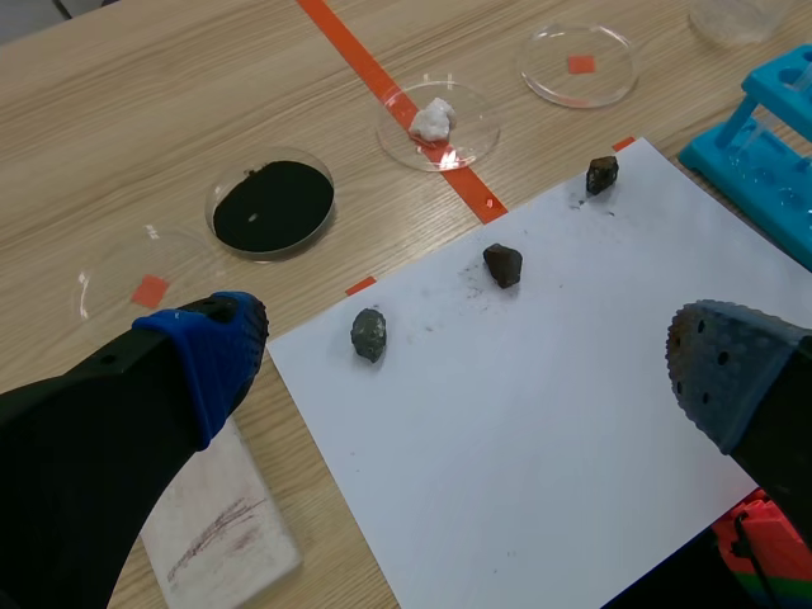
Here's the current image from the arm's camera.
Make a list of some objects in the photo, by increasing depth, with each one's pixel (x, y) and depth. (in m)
red plastic object: [779, 551]; 0.234 m
white paper sheet: [497, 416]; 0.276 m
dark rock: [368, 335]; 0.280 m
dark rock: [504, 264]; 0.298 m
blue test tube rack: [772, 184]; 0.319 m
dark rock: [602, 173]; 0.323 m
clear petri dish: [149, 270]; 0.327 m
black powder: [278, 204]; 0.342 m
clear petri dish: [273, 203]; 0.343 m
white rock: [434, 123]; 0.354 m
clear petri dish: [476, 133]; 0.365 m
clear petri dish: [567, 65]; 0.392 m

